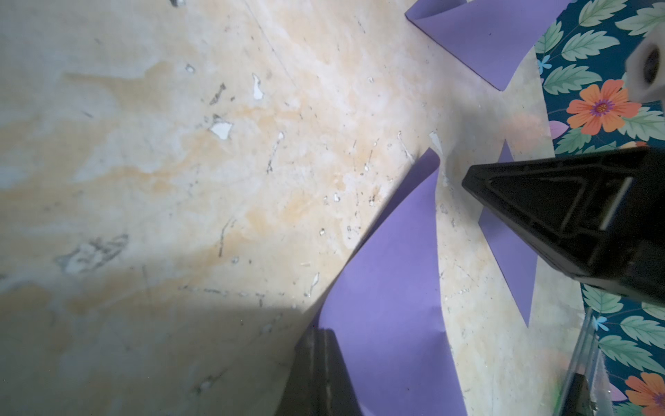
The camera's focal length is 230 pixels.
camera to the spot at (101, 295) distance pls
About 6.3 cm

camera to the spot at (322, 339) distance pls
About 8.7 cm

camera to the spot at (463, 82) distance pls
About 21.1 cm

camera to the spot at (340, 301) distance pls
About 10.4 cm

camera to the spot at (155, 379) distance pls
About 6.6 cm

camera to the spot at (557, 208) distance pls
About 12.1 cm

